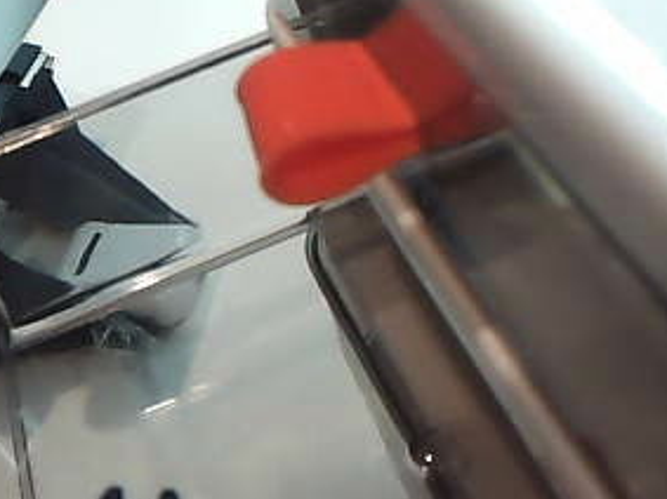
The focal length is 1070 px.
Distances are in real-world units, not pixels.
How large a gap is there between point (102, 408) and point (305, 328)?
0.240 feet

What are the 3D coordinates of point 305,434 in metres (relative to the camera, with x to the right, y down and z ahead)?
(-0.009, 0.057, 0.344)

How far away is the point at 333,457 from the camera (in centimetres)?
33.7

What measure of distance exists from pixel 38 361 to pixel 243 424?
0.084 m

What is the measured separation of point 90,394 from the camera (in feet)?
1.205

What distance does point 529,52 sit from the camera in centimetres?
7.3

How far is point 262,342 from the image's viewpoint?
1.213 feet

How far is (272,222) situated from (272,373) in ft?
0.214

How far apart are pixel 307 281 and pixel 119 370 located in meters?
0.073

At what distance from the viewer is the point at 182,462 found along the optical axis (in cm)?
34.5

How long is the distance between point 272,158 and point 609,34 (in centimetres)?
4.5

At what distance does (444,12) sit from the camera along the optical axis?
3.27 inches

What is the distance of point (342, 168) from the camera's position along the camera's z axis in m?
0.110

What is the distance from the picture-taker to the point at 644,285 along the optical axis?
68mm

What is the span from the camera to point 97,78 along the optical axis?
1.569 ft

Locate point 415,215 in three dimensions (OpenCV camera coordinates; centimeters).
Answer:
(1.0, -0.4, 12.6)

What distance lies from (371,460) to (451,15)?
265 mm

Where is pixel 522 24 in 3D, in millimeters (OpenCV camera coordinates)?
(13, -15, 74)
